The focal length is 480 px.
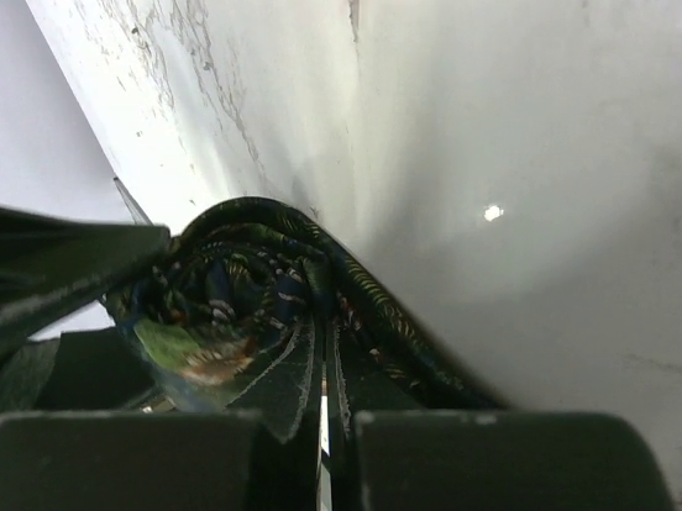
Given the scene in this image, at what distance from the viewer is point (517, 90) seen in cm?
6.0

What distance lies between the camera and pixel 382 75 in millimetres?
79

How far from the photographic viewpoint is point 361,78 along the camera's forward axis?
0.278 feet

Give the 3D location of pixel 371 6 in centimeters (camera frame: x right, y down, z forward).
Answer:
(0.5, -3.8, 7.3)

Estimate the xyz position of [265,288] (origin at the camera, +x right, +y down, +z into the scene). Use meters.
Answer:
(-0.021, 0.009, 0.131)

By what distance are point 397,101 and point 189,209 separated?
23.5 centimetres

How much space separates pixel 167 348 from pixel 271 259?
0.036 meters

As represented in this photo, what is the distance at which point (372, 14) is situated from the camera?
74mm

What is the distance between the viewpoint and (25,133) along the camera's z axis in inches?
23.44

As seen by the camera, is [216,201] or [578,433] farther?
[216,201]

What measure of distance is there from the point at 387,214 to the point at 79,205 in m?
0.702

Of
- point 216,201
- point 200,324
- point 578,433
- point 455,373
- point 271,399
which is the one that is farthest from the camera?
point 216,201

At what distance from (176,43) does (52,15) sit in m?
0.309

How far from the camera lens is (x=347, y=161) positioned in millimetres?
103

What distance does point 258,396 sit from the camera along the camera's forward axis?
0.277 feet

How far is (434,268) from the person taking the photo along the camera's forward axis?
0.314 ft

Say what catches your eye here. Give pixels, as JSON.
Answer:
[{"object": "tie", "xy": [239, 298]}]
